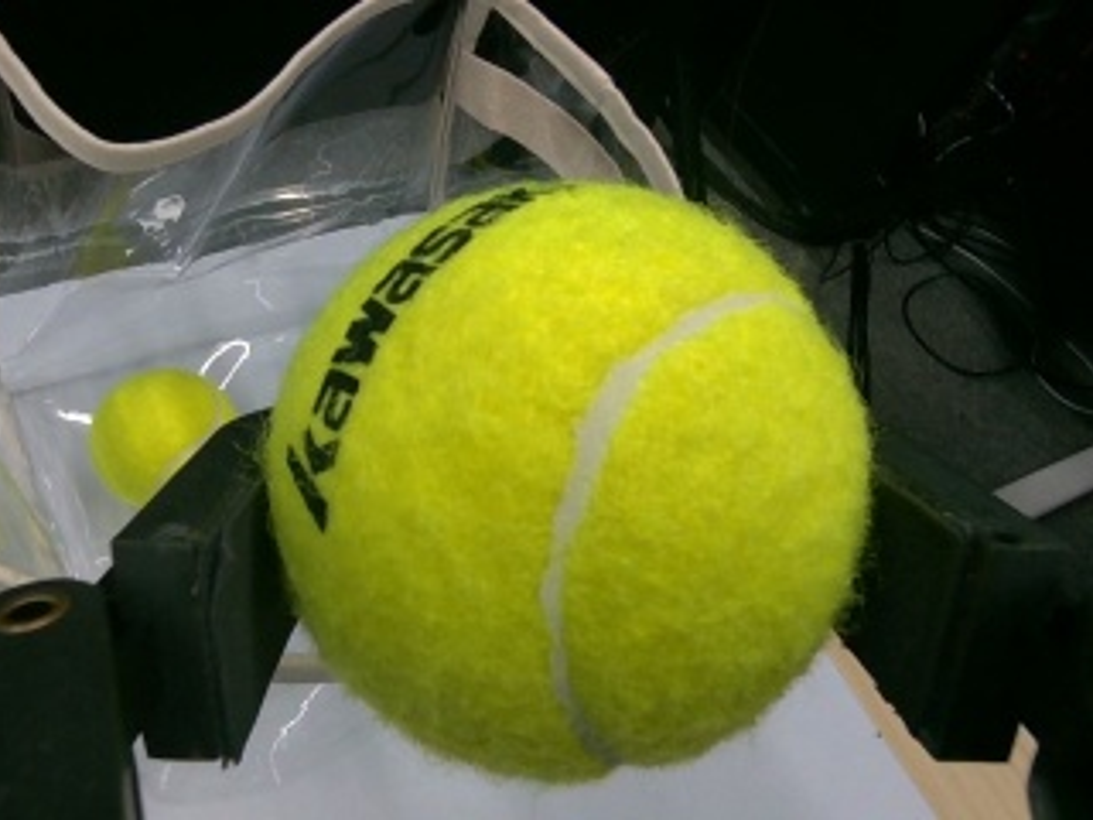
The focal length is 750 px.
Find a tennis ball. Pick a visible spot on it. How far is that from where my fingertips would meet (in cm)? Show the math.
Where the fingertips would meet: at (545, 452), depth ≈ 11.2 cm
Tennis ball: at (165, 408), depth ≈ 33.0 cm
Forward = object depth - fingertip depth = 33.0 - 11.2 = 21.8 cm
Right of the fingertips ≈ -15.2 cm
Down from the fingertips ≈ -0.7 cm
Distance = sqrt(forward^2 + right^2 + down^2) = sqrt(21.8^2 + (-15.2)^2 + (-0.7)^2) = 26.6 cm
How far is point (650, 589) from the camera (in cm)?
6.1
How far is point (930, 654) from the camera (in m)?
0.074
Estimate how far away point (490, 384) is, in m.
0.063
